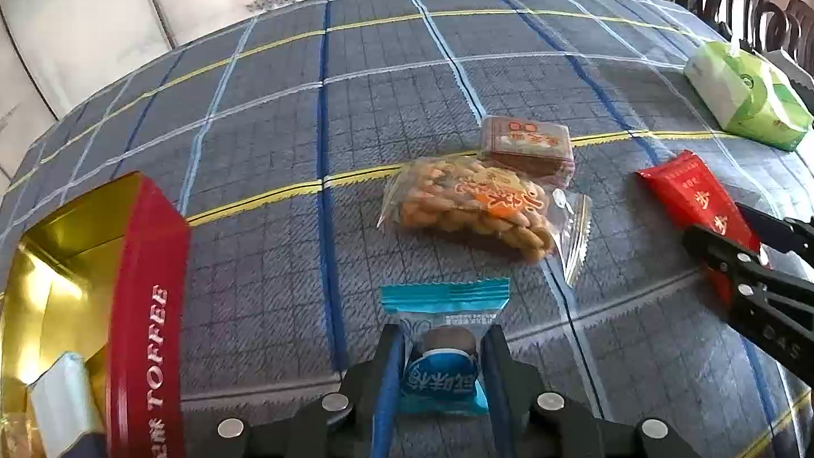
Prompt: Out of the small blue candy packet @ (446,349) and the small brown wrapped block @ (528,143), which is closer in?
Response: small blue candy packet

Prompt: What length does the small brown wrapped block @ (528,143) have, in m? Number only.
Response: 0.050

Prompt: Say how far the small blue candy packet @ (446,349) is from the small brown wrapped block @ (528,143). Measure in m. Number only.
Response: 0.119

